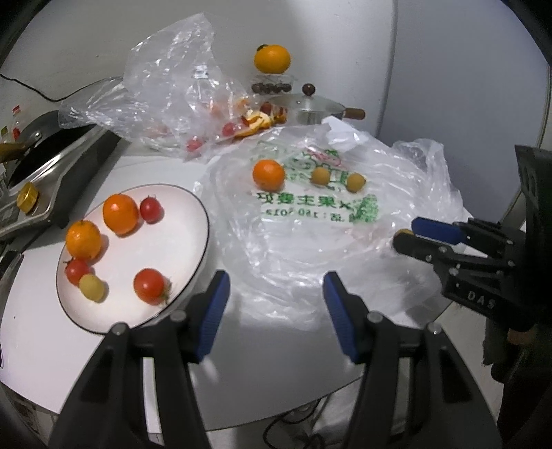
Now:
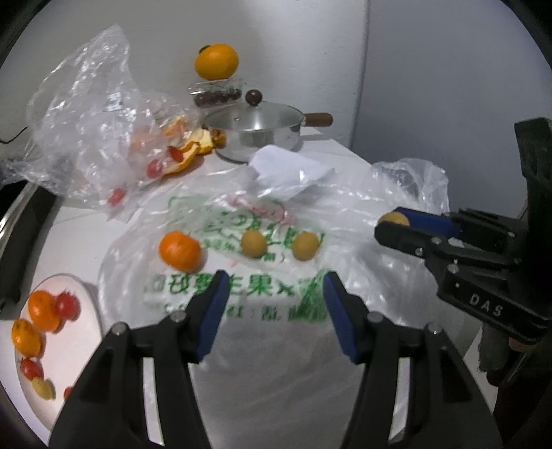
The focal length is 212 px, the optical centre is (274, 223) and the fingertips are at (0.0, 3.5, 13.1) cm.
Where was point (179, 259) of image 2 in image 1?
[271, 176]
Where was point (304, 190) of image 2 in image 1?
[354, 147]
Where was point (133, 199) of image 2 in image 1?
[209, 149]
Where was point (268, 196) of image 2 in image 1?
[332, 146]
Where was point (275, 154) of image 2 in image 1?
[336, 121]
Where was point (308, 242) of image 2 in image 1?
[358, 178]
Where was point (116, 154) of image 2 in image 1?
[201, 111]
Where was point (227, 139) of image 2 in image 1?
[287, 117]
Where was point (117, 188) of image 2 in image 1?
[198, 137]
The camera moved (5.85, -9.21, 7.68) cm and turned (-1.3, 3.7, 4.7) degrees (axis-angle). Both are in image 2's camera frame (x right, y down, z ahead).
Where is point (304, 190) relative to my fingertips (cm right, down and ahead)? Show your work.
Same point in image 1: (354, 147)
Lens distortion: too large to triangulate
Depth ≈ 20.4 cm
Right of the camera = (x - centre x) × depth / focal length = (304 - 274) × 20.4 / 212 = 2.9 cm
Down from the camera = (y - centre y) × depth / focal length = (190 - 223) × 20.4 / 212 = -3.2 cm
From the fingertips = (right, down, depth) - fingertips = (2.9, -3.2, 20.4) - (0.0, 3.5, 13.1) = (2.9, -6.7, 7.3) cm
Between the fingers? no
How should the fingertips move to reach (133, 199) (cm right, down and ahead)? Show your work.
Same point in image 1: (209, 149)
Lens distortion: too large to triangulate
Depth ≈ 25.1 cm
Right of the camera ≈ -20.0 cm
Down from the camera ≈ -3.4 cm
From the fingertips = (right, down, depth) - fingertips = (-20.0, -3.4, 25.1) - (0.0, 3.5, 13.1) = (-20.0, -6.9, 12.0) cm
Between the fingers? no
